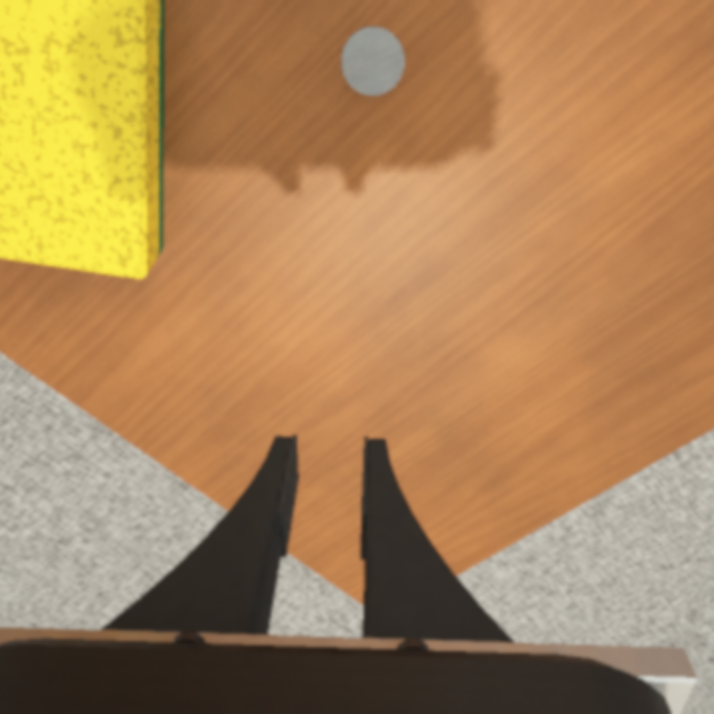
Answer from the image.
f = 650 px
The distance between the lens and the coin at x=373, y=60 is 8.4 inches.
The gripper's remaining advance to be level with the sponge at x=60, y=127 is 3.3 inches.
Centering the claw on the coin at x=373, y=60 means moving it 0.3 inches to the right and 3.0 inches up.
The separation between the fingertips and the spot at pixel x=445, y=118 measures 5.2 inches.
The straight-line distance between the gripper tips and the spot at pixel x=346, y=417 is 5.3 inches.
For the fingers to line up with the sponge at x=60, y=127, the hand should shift 3.5 inches to the left.
